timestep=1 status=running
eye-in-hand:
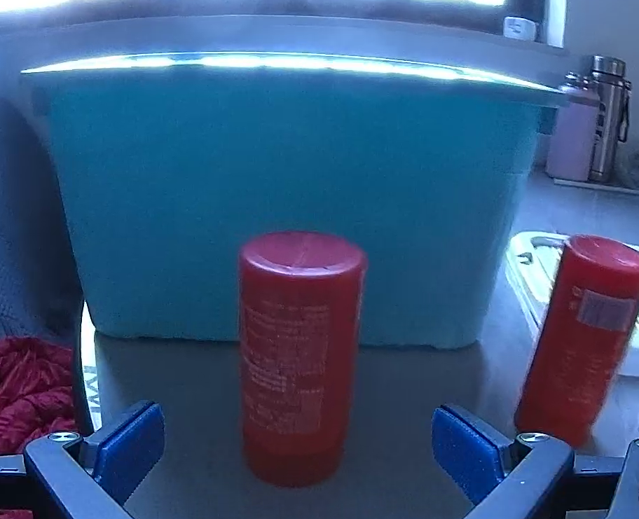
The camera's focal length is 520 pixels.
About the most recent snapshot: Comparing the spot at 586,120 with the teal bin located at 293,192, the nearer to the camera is the teal bin located at 293,192.
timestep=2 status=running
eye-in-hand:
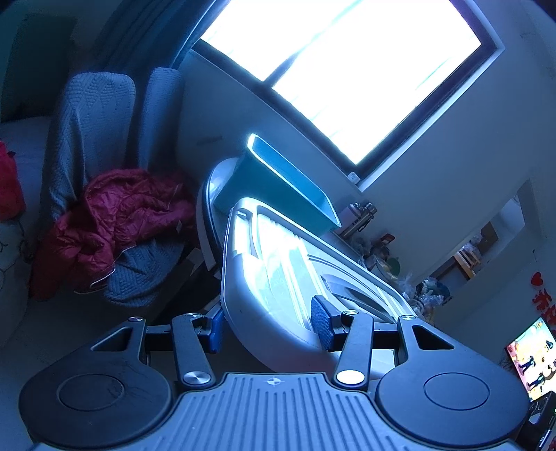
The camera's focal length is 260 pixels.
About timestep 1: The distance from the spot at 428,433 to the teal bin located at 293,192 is 14 centimetres.
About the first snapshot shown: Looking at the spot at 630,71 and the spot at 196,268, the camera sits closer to the spot at 196,268.
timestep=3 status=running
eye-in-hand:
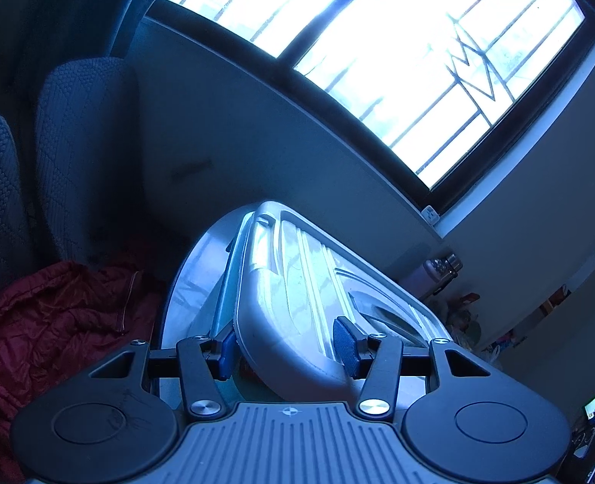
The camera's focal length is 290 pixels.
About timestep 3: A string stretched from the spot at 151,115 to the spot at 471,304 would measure 131 centimetres.
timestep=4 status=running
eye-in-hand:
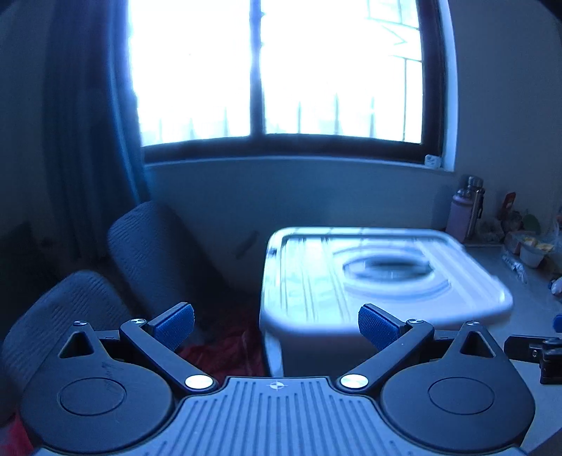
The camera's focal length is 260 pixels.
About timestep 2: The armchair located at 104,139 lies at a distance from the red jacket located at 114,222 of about 25 centimetres.
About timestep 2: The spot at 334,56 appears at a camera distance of 109 centimetres.
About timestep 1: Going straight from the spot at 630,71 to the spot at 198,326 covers 94 centimetres.
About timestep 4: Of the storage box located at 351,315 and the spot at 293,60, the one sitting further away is the spot at 293,60.
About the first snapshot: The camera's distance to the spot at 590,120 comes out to 79 centimetres.
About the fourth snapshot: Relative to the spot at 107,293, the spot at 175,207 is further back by 40 centimetres.
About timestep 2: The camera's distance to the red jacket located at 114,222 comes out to 66 centimetres.
